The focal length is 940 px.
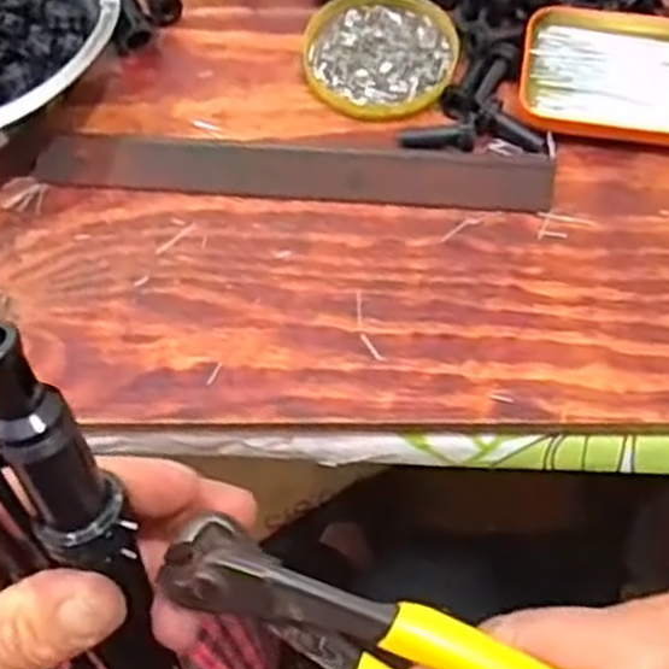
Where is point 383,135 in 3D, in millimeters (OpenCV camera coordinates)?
(27, -108, 516)

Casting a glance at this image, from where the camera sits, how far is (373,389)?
444 millimetres

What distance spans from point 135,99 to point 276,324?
0.166 metres

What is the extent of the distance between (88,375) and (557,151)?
10.60 inches

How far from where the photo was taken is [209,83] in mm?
536

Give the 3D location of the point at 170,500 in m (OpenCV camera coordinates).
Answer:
(-0.044, 0.044, 0.248)

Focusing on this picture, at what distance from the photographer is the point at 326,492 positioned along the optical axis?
114.3 centimetres

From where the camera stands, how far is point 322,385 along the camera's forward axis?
1.469 ft

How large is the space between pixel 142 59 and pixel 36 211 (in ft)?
0.379

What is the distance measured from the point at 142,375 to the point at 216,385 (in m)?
0.036

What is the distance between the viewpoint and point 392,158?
0.490 m

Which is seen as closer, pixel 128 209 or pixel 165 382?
pixel 165 382

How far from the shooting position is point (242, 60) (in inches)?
21.43

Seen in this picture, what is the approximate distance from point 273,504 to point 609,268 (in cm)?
73.8

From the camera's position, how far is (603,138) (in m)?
0.515

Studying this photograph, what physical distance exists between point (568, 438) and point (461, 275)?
95 millimetres

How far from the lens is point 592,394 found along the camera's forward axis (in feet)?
1.453

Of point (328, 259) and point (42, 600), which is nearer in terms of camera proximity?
point (42, 600)

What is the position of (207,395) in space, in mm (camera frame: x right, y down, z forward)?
(-60, 29, 447)

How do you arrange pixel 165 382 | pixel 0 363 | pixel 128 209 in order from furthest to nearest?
pixel 128 209 > pixel 165 382 > pixel 0 363

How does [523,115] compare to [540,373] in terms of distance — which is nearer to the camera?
[540,373]

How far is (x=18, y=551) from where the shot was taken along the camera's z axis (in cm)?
24.8

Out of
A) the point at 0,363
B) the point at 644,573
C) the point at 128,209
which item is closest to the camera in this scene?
the point at 0,363
